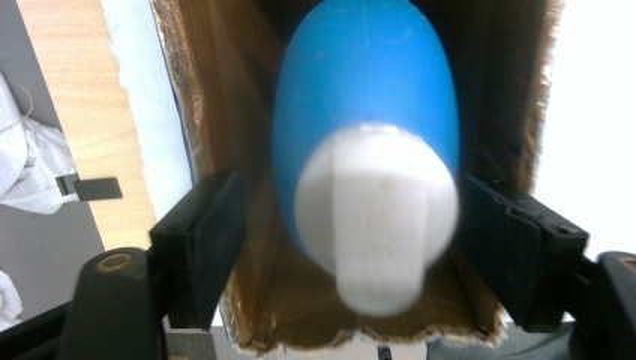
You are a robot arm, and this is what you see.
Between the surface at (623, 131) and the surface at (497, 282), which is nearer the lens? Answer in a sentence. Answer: The nearer to the camera, of the surface at (497, 282) and the surface at (623, 131), is the surface at (497, 282).
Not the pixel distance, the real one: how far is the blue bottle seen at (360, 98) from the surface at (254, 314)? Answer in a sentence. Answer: The distance separating the blue bottle seen at (360, 98) and the surface at (254, 314) is roughly 10.0cm.
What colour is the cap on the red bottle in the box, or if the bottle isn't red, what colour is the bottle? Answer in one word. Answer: Blue
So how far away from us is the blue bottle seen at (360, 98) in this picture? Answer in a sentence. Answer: In this image, the depth of the blue bottle seen at (360, 98) is roughly 7.0cm.
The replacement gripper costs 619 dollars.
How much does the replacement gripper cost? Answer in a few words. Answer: 619 dollars
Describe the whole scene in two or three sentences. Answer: A robot's gripper is positioned over an open box that holds a plastic bottle with a cap. The box's edges look rough, and black gripper fingers show on both sides. A light wood surface and some white material are visible on the left.
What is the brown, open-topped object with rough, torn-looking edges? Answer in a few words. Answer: A cardboard box
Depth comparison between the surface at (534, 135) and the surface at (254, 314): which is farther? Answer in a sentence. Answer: Between the surface at (534, 135) and the surface at (254, 314), the object deeper in the scene is the surface at (254, 314).
